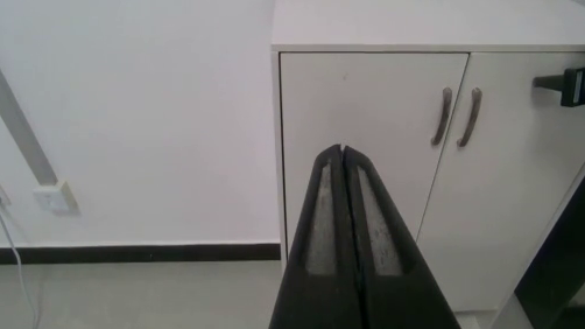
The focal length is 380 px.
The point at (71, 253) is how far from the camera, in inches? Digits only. 44.4
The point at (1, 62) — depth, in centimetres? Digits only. 78.0
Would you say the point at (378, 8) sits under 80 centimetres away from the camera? yep
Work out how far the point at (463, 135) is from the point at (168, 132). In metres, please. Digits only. 0.628
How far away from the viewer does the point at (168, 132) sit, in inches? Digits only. 34.8
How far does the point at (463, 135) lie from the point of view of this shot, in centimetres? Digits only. 55.8
